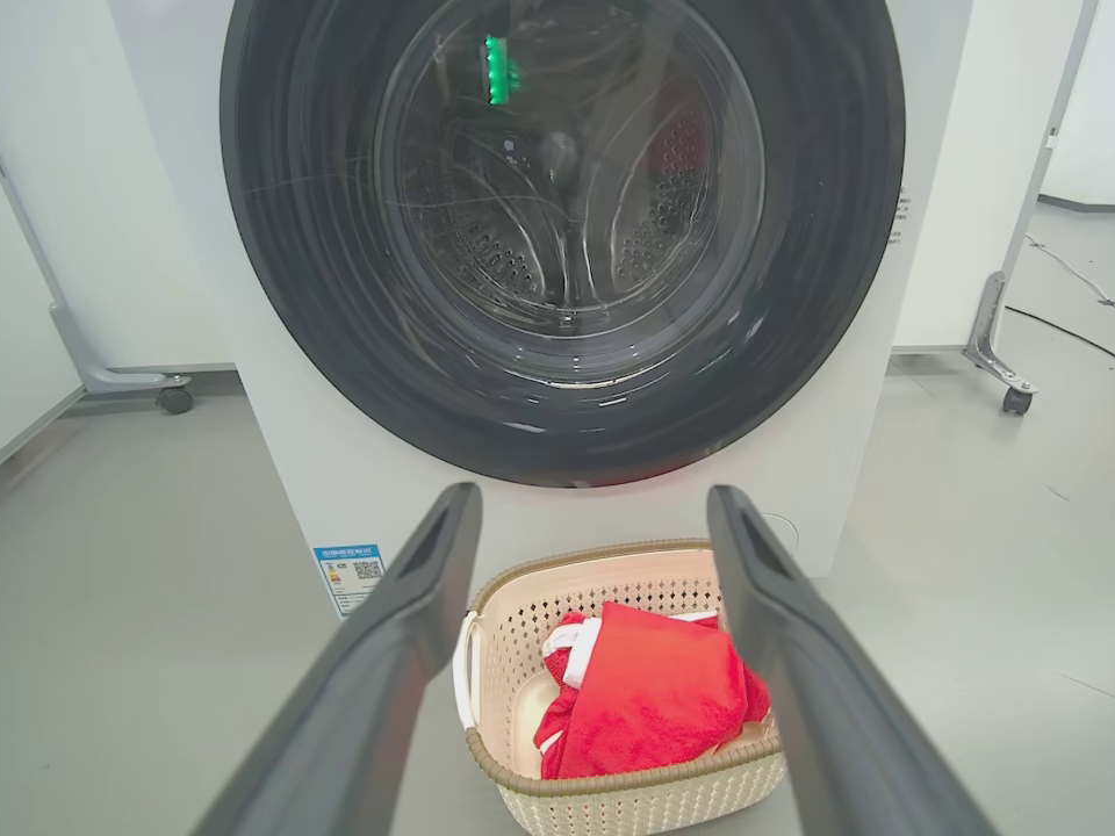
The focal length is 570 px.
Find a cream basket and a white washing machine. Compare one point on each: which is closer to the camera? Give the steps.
Cream basket: at (654, 576), depth ≈ 55.9 cm
White washing machine: at (555, 207), depth ≈ 46.4 cm
Depths: 46.4 < 55.9
Closer: white washing machine
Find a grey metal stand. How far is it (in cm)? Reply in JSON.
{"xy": [101, 381], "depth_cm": 104.6}
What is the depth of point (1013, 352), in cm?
129.8
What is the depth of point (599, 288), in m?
0.50
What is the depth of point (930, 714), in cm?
53.6
